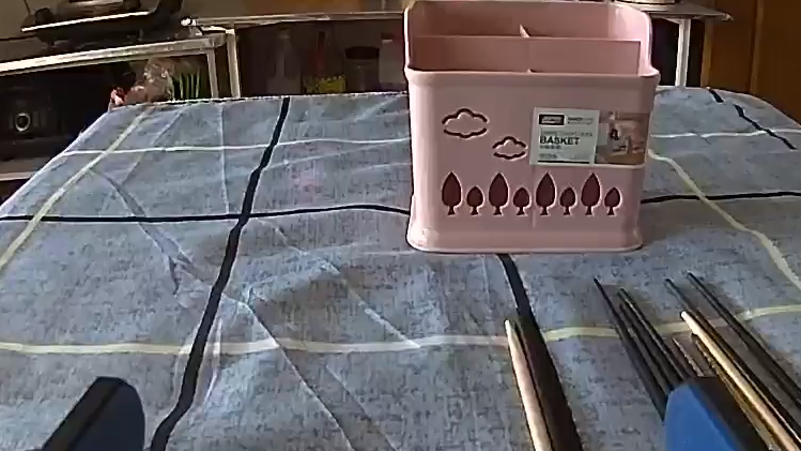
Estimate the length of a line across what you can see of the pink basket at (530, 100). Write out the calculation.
True span ≈ 13.9 cm
Opposite edges: (411, 126), (649, 126)
Span in pixels = 649 - 411 = 238 px
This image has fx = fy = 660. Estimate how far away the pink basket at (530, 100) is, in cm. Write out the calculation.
Depth = focal length * true span / span in pixels = 660 * 13.9 / 238 = 38.5 cm
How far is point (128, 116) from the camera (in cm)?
68.6
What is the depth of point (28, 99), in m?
1.395
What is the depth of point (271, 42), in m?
1.611
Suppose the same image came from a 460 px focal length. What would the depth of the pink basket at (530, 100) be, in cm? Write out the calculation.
Depth = focal length * true span / span in pixels = 460 * 13.9 / 238 = 26.9 cm
